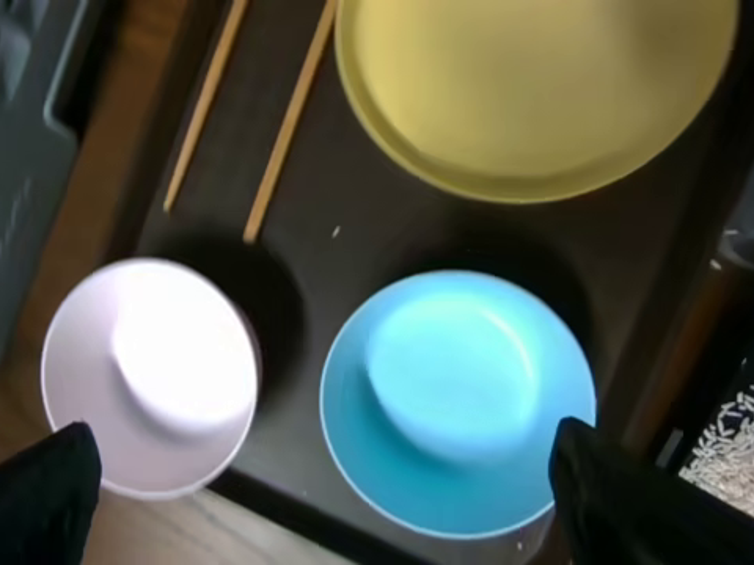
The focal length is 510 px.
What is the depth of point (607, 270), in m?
0.256
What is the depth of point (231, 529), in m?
0.296
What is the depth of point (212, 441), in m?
0.274
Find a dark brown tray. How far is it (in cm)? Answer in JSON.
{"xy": [607, 250], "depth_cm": 25.6}
